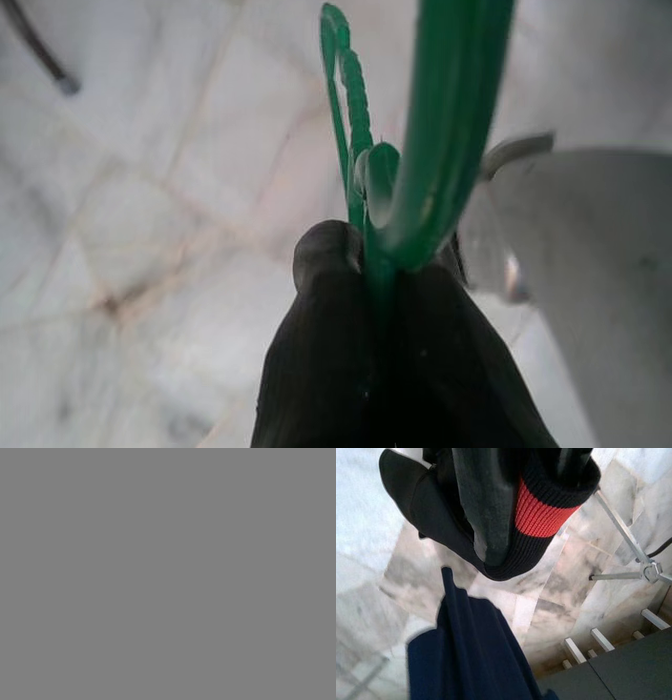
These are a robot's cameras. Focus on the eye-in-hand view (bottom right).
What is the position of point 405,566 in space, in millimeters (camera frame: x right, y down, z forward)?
(-341, -42, 720)

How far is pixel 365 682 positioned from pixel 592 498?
1.091 m

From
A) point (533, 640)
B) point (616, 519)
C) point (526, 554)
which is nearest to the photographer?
point (526, 554)

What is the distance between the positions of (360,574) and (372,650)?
1.244ft

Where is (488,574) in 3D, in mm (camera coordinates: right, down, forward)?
(-7, -2, 90)

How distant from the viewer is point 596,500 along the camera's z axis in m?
0.811

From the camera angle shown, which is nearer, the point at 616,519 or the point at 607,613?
the point at 616,519

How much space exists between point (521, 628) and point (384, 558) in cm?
69.9

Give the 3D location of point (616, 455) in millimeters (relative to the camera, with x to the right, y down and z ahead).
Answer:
(402, -437, 742)

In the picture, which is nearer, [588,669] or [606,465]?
[606,465]

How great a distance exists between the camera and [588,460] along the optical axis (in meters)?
0.069

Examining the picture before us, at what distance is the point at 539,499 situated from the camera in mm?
69

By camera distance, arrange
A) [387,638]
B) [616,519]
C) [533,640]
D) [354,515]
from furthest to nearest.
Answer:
[533,640], [387,638], [616,519], [354,515]

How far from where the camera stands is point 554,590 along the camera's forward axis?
1002 mm

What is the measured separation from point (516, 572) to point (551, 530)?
0.072ft

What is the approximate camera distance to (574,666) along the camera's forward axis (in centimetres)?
103.7

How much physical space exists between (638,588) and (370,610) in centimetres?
136.1

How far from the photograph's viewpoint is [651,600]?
52.83 inches

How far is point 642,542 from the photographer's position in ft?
3.352

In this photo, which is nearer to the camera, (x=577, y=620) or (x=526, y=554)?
(x=526, y=554)

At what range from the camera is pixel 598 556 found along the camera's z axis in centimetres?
97.4

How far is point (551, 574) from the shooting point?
3.091 feet

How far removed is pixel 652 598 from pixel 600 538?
2.402ft
